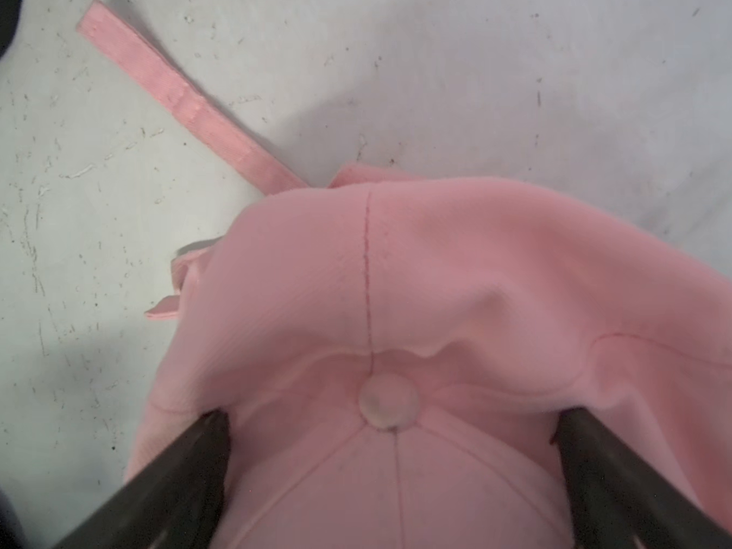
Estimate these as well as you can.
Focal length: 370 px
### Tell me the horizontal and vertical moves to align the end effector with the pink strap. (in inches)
5.2 inches left and 3.3 inches up.

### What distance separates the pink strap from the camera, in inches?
Estimated at 6.8 inches.

